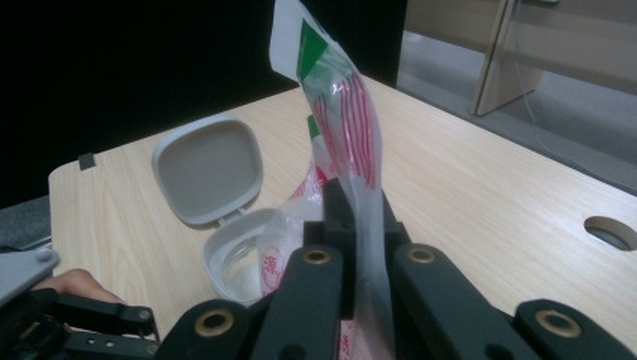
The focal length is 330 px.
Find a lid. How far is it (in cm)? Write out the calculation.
Location: (206, 155)
Endpoints: (162, 191), (256, 144)
Size in the image = √((256 - 162)² + (191 - 144)²) = 105 px
Physical size ≈ 7.3 cm
Distance = focal length × physical size / size in the image = 330 × 7.3 / 105 = 22.9 cm
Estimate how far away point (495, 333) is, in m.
0.051
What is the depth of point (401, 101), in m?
0.607
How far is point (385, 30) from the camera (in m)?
1.287
